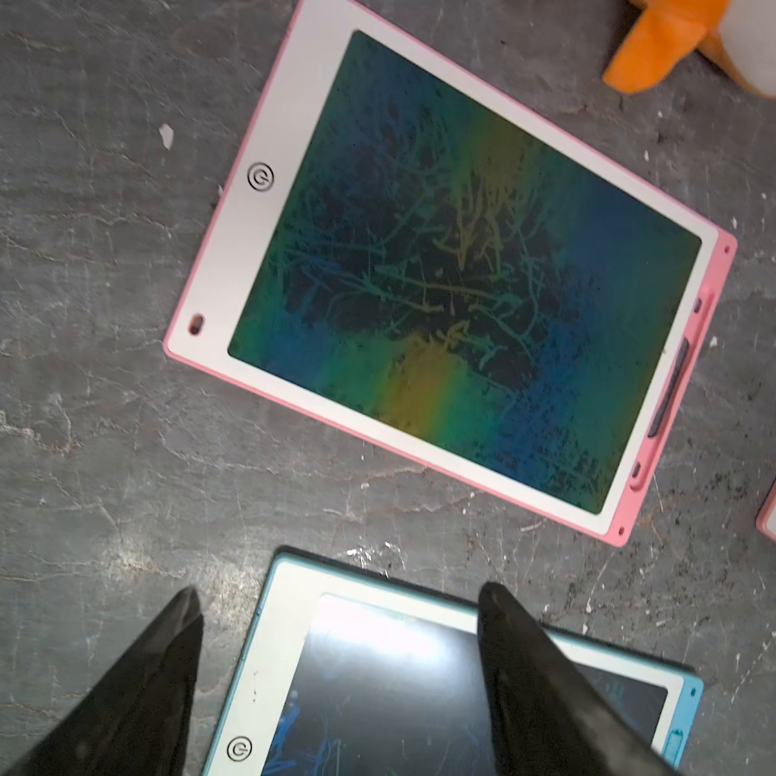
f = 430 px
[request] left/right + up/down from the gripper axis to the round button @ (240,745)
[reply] 5.2 cm to the left, 17.5 cm down
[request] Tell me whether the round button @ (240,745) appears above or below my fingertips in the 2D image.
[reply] Below
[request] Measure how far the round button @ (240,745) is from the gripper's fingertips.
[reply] Approximately 19.2 cm
